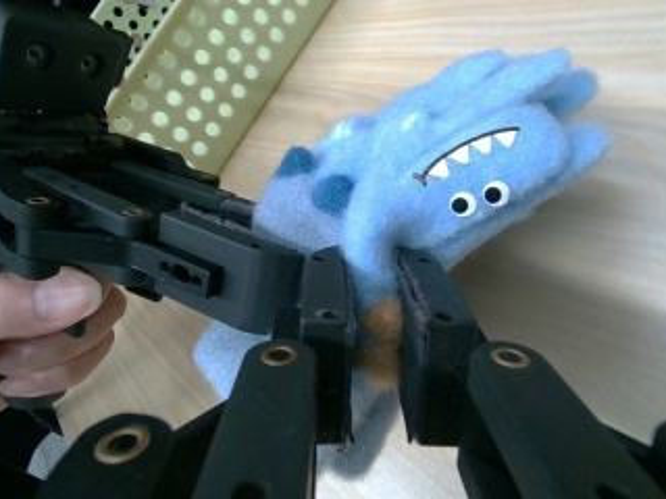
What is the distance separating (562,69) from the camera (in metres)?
0.100

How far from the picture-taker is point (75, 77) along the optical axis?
161mm

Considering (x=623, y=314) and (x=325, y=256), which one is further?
(x=623, y=314)

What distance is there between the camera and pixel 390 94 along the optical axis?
23.4 cm

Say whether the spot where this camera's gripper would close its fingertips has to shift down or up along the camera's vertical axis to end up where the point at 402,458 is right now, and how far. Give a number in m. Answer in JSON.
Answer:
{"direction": "down", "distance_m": 0.063}

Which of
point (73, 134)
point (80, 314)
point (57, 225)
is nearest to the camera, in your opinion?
point (57, 225)

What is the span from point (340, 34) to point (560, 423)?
0.289m

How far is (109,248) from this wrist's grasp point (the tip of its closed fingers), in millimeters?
65

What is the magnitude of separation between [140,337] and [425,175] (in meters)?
0.240

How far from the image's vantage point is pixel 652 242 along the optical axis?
0.135 metres

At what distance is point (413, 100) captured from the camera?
108 mm

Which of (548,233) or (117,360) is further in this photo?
(117,360)

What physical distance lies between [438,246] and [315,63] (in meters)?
0.233

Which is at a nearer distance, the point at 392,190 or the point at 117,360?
the point at 392,190

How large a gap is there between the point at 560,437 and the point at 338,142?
3.24 inches

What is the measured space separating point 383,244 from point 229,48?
0.761 feet

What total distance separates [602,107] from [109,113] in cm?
23.4

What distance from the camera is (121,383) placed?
0.881 feet

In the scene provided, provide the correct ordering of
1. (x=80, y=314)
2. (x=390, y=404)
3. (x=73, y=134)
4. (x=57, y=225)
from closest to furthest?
1. (x=390, y=404)
2. (x=57, y=225)
3. (x=80, y=314)
4. (x=73, y=134)

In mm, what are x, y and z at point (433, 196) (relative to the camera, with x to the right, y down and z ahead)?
(21, -11, 94)

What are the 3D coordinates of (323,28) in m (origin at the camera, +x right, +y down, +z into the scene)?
(-0.006, -0.151, 0.307)

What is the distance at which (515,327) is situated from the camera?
0.486ft

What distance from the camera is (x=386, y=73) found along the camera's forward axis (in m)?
0.245

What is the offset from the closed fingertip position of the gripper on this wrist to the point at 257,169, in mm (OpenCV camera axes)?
(-53, -56, 167)

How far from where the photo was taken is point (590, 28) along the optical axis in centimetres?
18.0

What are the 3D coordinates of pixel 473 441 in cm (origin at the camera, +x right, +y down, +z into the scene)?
(2.0, 2.8, 6.5)

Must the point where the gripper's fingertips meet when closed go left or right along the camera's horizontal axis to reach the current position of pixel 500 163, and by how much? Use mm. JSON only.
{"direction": "right", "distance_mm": 27}
